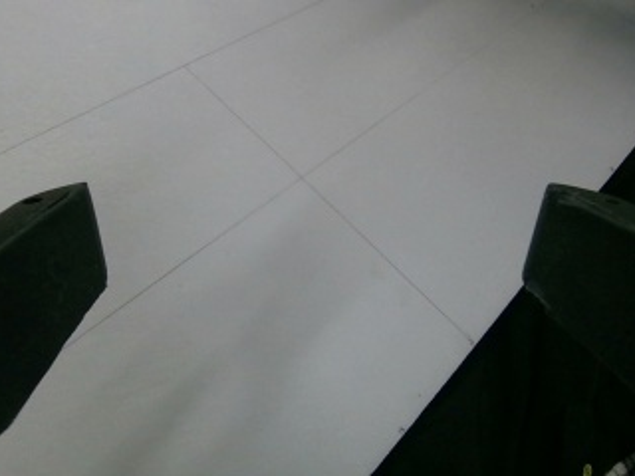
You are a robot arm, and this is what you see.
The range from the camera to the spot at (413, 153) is 233 millimeters.
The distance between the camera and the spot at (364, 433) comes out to 161 millimeters.
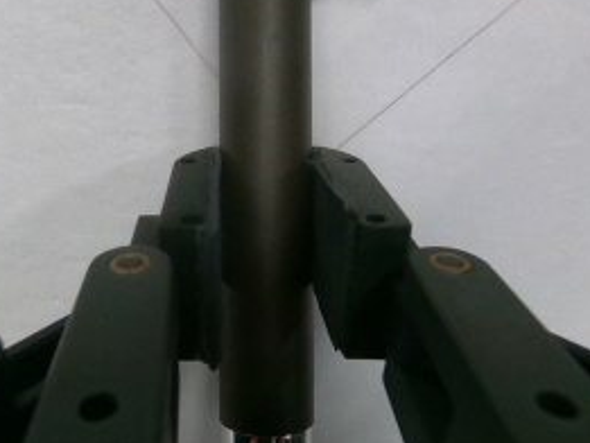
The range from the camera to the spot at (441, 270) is 77 millimeters.
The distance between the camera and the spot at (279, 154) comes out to 94 millimeters.
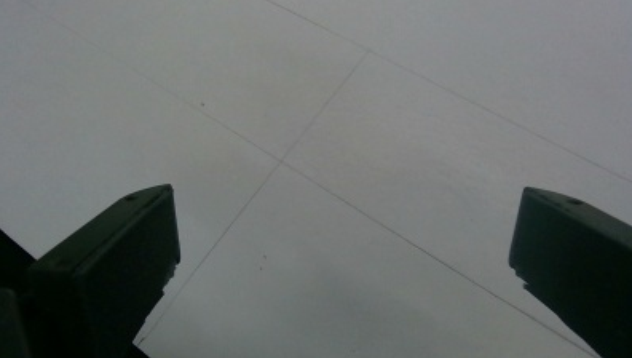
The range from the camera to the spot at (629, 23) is 224 millimeters.
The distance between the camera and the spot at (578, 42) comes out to 218 millimeters.
